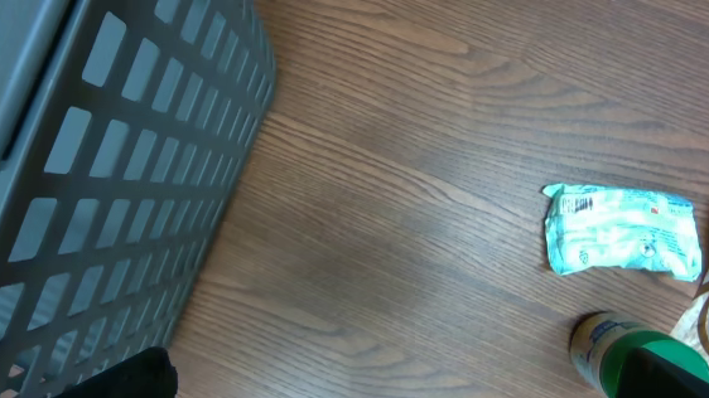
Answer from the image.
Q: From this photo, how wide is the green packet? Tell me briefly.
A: 0.066 m, roughly.
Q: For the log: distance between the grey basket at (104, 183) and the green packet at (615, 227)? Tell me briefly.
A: Straight line: 0.357 m.
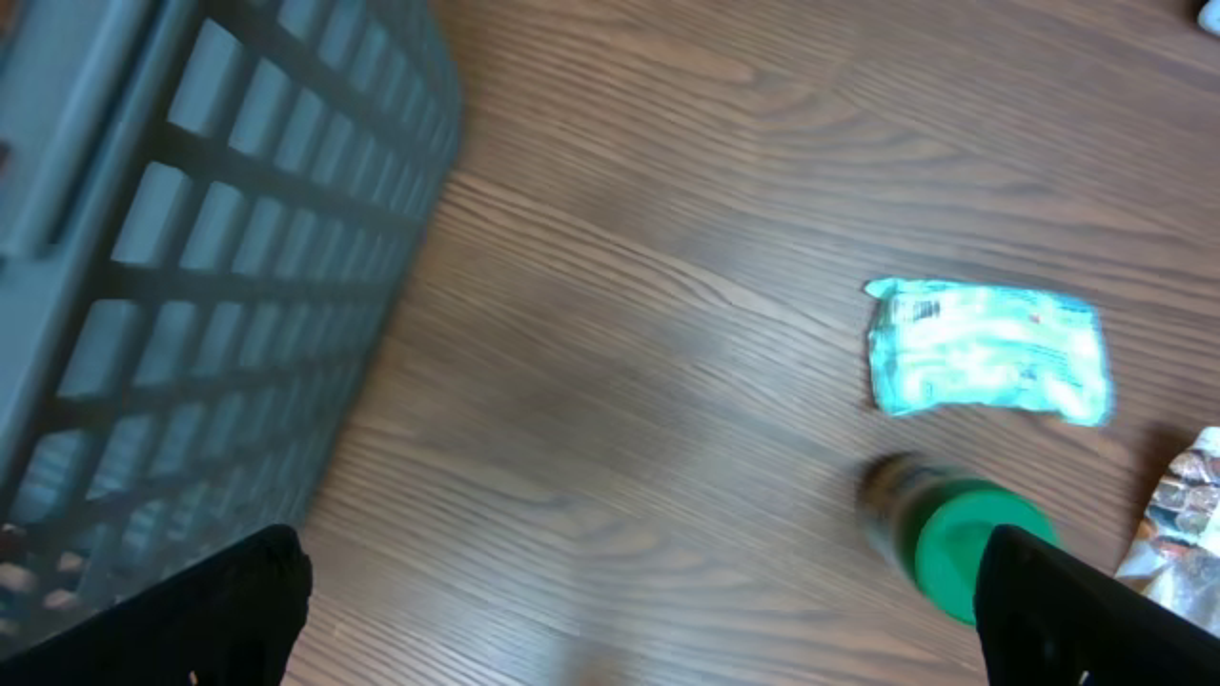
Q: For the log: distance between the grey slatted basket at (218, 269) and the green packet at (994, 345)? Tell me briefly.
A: Straight line: 0.361 m.
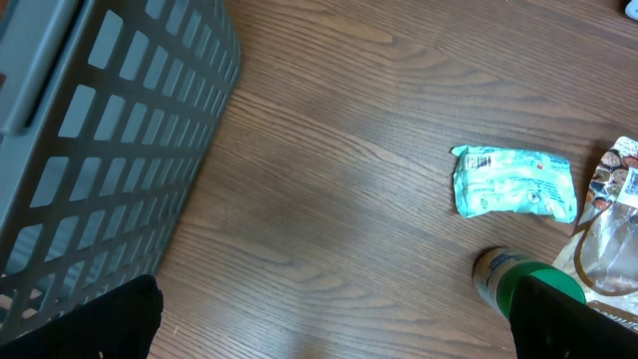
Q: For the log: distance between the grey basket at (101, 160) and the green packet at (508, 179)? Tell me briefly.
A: Straight line: 0.359 m.
